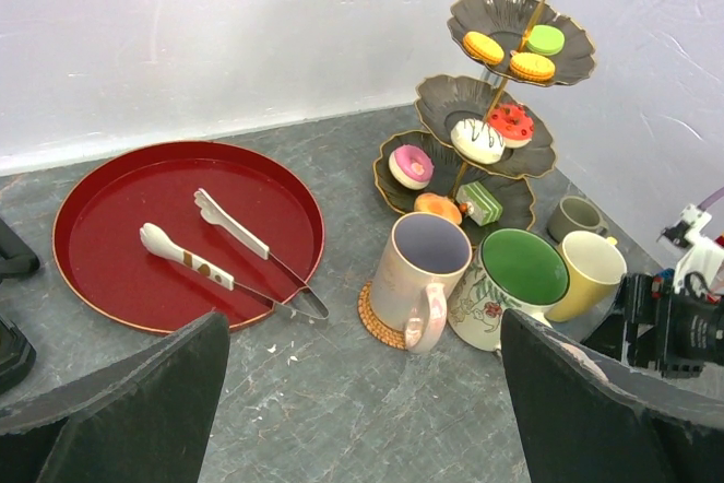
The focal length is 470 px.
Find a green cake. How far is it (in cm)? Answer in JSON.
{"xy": [546, 40], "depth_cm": 54.3}
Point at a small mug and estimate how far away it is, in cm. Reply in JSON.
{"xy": [578, 214], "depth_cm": 71.6}
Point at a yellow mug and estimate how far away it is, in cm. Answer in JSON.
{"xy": [592, 263], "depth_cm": 56.0}
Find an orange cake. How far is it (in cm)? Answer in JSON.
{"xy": [482, 46], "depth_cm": 50.3}
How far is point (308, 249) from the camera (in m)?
0.597
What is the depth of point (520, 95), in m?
0.919
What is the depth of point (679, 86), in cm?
68.0
